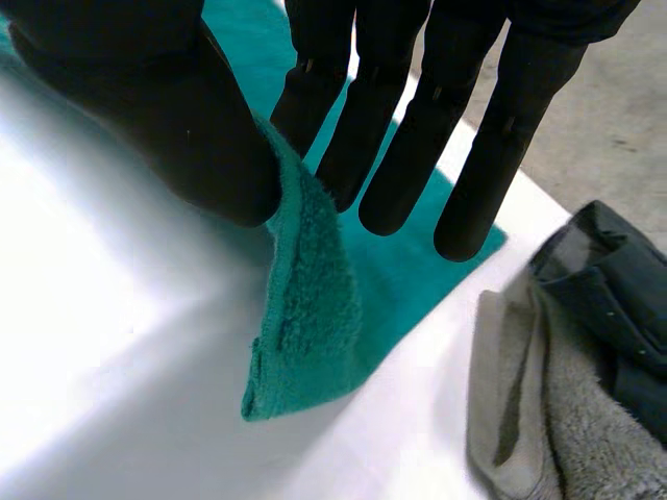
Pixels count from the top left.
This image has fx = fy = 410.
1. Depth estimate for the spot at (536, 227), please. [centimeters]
49.0
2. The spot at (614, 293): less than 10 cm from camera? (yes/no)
no
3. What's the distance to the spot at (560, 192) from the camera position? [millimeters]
601
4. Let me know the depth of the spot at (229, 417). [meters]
0.182
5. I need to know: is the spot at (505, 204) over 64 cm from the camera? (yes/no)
no
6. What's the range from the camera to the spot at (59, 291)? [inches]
7.1
